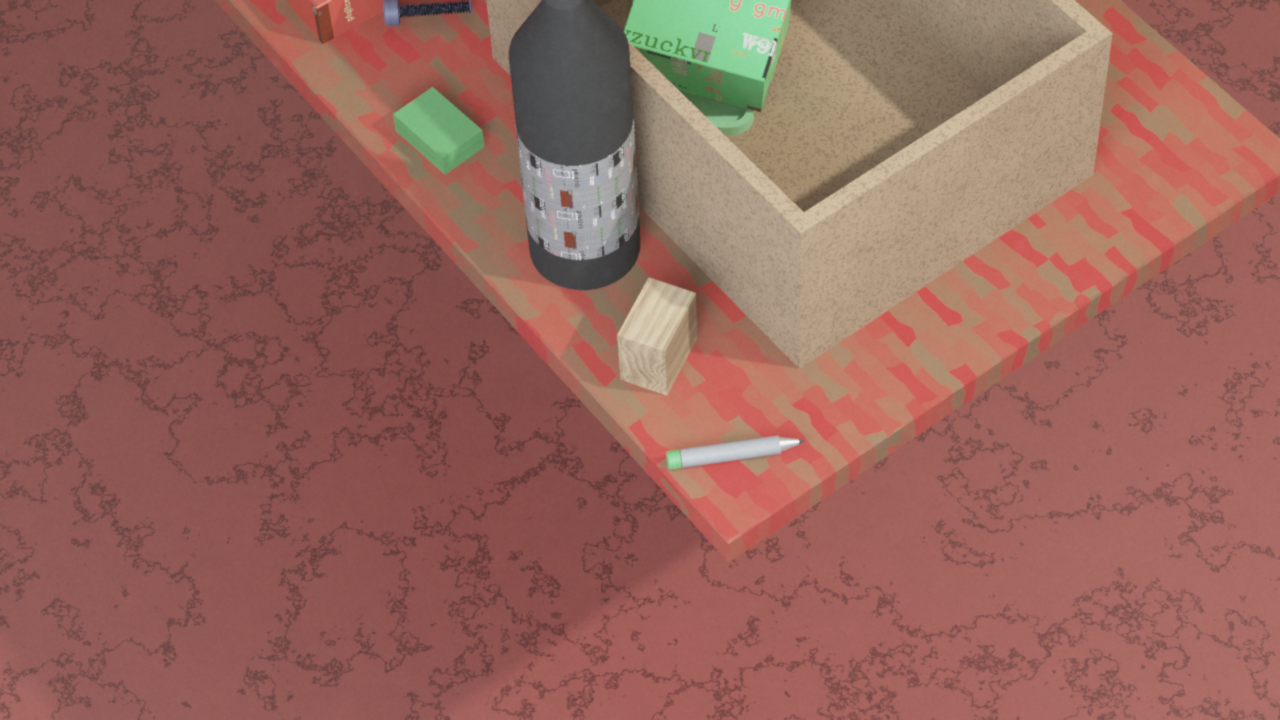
* **the block at pixel (x=438, y=130) distance from viewpoint:** 2.48 m
* **the bolt at pixel (x=417, y=10) z distance from camera:** 2.56 m
* **Distance (the surface at (x=899, y=4), the bolt at pixel (x=417, y=10)):** 0.40 m
* **sensor-to-marker at pixel (x=729, y=451) distance:** 2.30 m
* **depth of the surface at (x=899, y=4):** 2.54 m
